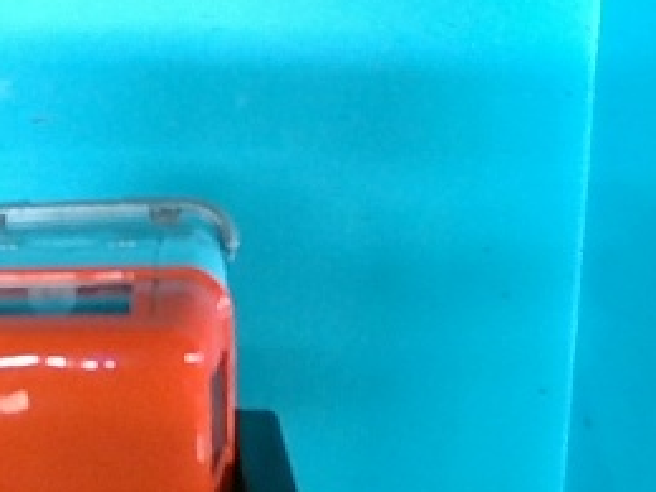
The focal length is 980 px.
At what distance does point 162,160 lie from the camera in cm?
28.1

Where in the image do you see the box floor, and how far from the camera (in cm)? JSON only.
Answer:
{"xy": [341, 79], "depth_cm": 28.5}

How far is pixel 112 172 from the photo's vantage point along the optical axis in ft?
0.916

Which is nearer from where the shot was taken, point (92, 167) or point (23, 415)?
point (23, 415)

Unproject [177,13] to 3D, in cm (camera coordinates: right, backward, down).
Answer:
(-4.2, -27.0, -6.6)

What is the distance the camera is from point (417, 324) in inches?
12.25

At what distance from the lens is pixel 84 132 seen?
0.899 ft

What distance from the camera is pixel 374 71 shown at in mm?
286

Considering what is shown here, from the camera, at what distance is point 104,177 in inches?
10.99

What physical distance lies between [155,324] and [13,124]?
6.66 inches

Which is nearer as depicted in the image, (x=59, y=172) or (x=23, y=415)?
(x=23, y=415)

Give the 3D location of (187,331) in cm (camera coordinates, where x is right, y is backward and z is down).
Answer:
(-1.7, -12.0, 1.0)

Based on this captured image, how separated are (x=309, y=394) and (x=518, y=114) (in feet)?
0.344

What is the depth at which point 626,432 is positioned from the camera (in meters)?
0.289

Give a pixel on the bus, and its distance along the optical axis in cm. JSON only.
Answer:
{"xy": [59, 427], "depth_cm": 11.7}

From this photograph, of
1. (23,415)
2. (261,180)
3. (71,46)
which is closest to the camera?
(23,415)

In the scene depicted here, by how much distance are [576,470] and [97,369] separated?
0.233 meters

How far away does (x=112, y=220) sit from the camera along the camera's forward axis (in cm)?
15.3

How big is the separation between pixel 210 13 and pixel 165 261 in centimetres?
15.5
